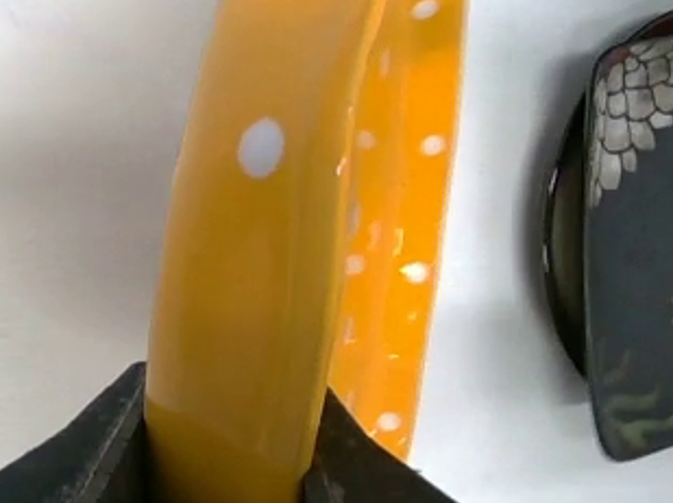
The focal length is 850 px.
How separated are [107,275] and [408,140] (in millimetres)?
130

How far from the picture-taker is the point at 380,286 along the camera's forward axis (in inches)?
9.27

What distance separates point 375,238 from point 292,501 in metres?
0.139

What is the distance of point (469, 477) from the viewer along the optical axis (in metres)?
0.411

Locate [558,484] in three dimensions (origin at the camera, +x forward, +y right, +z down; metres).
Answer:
(0.444, 0.113, 0.120)

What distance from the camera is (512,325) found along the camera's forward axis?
40.9cm

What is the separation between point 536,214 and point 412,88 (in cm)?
19.5

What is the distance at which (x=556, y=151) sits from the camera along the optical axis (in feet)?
1.329

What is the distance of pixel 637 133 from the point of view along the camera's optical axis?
0.400 metres

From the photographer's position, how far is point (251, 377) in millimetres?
95

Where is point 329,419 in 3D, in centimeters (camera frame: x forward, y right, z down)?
(11.4, -0.1, 2.2)

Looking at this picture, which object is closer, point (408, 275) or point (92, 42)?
point (408, 275)

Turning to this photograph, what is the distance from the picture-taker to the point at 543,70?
394 millimetres

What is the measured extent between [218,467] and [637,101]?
0.343 m

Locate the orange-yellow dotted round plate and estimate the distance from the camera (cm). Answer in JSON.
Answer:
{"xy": [323, 186], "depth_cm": 8.9}

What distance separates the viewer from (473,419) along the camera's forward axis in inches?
16.01

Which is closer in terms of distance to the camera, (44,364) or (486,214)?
(44,364)

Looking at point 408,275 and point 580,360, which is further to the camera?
point 580,360
